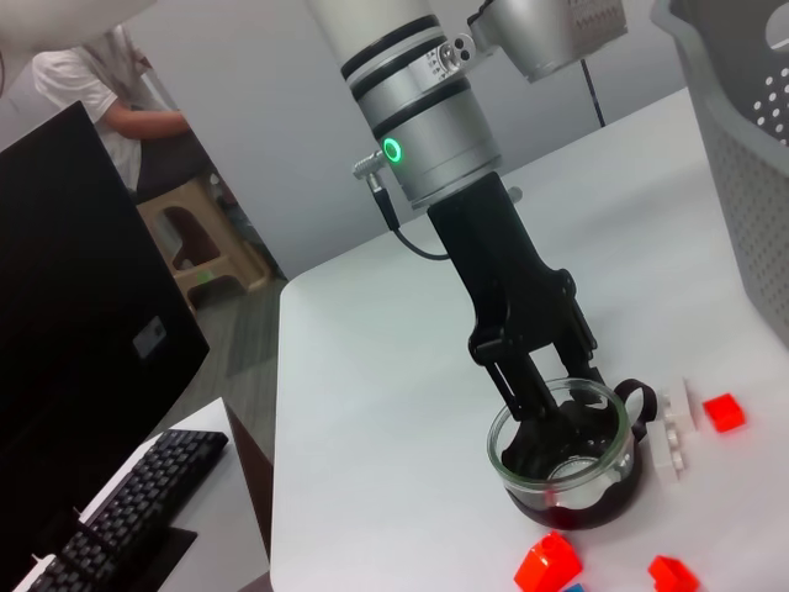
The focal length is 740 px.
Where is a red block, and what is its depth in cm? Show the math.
Location: (724, 412)
Edge pixels: (718, 397), (731, 429)
Apparent size = √((731 − 718)² + (429 − 397)²) = 35 px
Real size ≈ 1.8 cm
Distance from the camera = focal length × real size / apparent size = 740 × 1.8 / 35 = 38.1 cm
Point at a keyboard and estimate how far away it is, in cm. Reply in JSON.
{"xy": [105, 545], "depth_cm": 81.8}
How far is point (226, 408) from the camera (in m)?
1.027
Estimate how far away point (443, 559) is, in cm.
41.7
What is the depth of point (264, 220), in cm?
81.8
